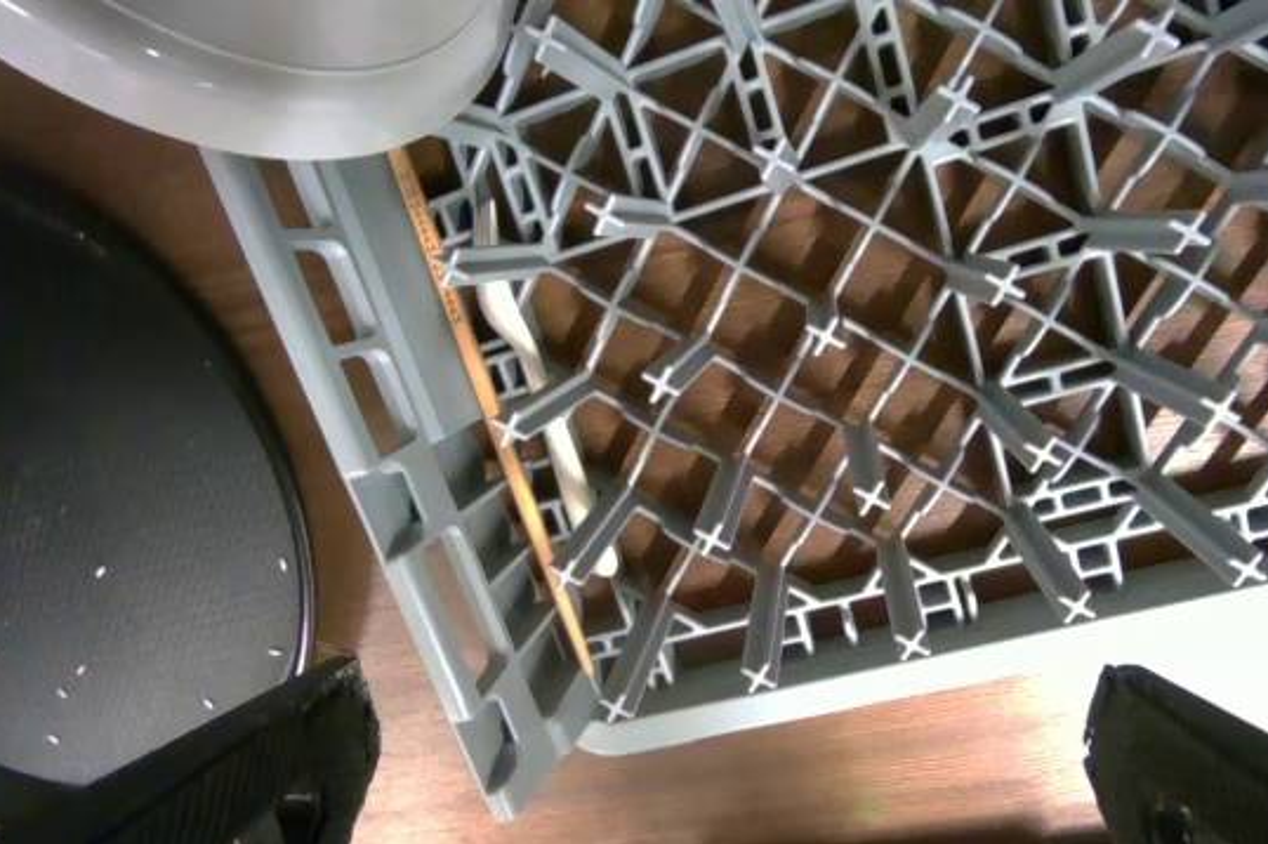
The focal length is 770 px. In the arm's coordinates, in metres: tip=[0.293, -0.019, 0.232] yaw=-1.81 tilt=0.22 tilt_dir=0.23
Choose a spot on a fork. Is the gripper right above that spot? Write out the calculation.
Fork: pixel (571, 477)
Where the gripper would land: (792, 388)
Offset right in the picture ~ -0.090 m
Offset up in the picture ~ -0.039 m
Picture right, in the arm's axes = (cos(yaw), sin(yaw)) = (cos(-1.81), sin(-1.81)) = (-0.237, -0.972)
Picture up, in the arm's axes = (-sin(yaw), cos(yaw)) = (0.972, -0.237)
Move = offset right * picture right + offset up * picture up = -0.090 * (-0.237, -0.972) + (-0.039) * (0.972, -0.237) = (-0.017, 0.097) m
Target = tip + move = (0.293, -0.019) + (-0.017, 0.097) = (0.276, 0.078) m
Length of the move = sqrt((-0.017)**2 + 0.097**2) = 0.098 m
Lined up (within 0.02 m)? 0.098 >= 0.02, so no
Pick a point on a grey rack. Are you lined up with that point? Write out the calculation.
Grey rack: pixel (458, 522)
Where the gripper would land: (792, 388)
Offset right in the picture ~ -0.125 m
Offset up in the picture ~ -0.048 m
Picture right, in the arm's axes = (cos(yaw), sin(yaw)) = (cos(-1.81), sin(-1.81)) = (-0.237, -0.972)
Picture up, in the arm's axes = (-sin(yaw), cos(yaw)) = (0.972, -0.237)
Move = offset right * picture right + offset up * picture up = -0.125 * (-0.237, -0.972) + (-0.048) * (0.972, -0.237) = (-0.017, 0.133) m
Target = tip + move = (0.293, -0.019) + (-0.017, 0.133) = (0.276, 0.114) m
Length of the move = sqrt((-0.017)**2 + 0.133**2) = 0.134 m
Lined up (within 0.02 m)? 0.134 >= 0.02, so no
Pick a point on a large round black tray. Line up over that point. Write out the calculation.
Large round black tray: pixel (104, 472)
Where the gripper would land: (792, 388)
Offset right in the picture ~ -0.343 m
Offset up in the picture ~ -0.055 m
Picture right, in the arm's axes = (cos(yaw), sin(yaw)) = (cos(-1.81), sin(-1.81)) = (-0.237, -0.972)
Picture up, in the arm's axes = (-sin(yaw), cos(yaw)) = (0.972, -0.237)
Move = offset right * picture right + offset up * picture up = -0.343 * (-0.237, -0.972) + (-0.055) * (0.972, -0.237) = (0.028, 0.346) m
Target = tip + move = (0.293, -0.019) + (0.028, 0.346) = (0.321, 0.327) m
Length of the move = sqrt(0.028**2 + 0.346**2) = 0.347 m
Lined up to begin with (within 0.02 m)? 0.347 >= 0.02, so no
